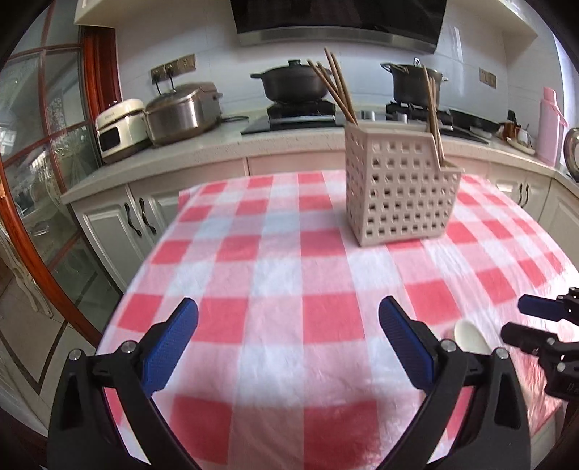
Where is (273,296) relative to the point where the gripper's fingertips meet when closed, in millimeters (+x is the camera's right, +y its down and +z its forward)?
(-16, 27, 99)

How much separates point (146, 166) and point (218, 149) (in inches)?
8.48

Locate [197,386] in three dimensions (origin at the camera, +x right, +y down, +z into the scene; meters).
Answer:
(-0.079, 0.129, 0.150)

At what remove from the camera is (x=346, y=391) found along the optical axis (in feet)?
0.463

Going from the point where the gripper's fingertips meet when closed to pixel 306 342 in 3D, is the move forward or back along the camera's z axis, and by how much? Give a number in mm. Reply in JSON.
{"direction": "forward", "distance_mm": 52}

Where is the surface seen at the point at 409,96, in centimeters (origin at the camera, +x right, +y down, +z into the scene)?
(42.5, -49.6, 58.2)

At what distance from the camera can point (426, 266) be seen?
23.5 centimetres

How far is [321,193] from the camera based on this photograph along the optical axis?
41.5 centimetres

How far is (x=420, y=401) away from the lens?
0.388ft

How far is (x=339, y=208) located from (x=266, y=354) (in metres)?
0.262

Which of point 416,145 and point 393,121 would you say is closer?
point 416,145

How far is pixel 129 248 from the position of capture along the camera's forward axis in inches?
26.52

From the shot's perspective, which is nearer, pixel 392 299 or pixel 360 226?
pixel 392 299

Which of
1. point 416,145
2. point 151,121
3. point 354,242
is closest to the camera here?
point 416,145

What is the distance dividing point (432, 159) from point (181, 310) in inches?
10.58

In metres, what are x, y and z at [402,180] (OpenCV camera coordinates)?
(0.128, -0.064, 0.222)

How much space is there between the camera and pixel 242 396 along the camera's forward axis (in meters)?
0.145

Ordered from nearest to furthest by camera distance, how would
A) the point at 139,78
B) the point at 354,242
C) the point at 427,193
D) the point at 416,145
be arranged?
the point at 416,145, the point at 427,193, the point at 354,242, the point at 139,78

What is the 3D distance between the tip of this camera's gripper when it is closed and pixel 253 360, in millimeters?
88

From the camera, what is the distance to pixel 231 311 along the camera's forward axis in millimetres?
217

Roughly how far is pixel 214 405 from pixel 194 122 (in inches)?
30.65

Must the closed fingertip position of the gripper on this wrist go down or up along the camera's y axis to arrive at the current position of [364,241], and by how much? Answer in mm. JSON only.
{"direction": "up", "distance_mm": 30}

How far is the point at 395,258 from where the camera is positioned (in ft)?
0.834

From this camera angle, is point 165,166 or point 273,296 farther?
point 165,166

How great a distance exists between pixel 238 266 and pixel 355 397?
7.87 inches

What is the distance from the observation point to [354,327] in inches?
7.42

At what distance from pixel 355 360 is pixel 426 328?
0.351 feet
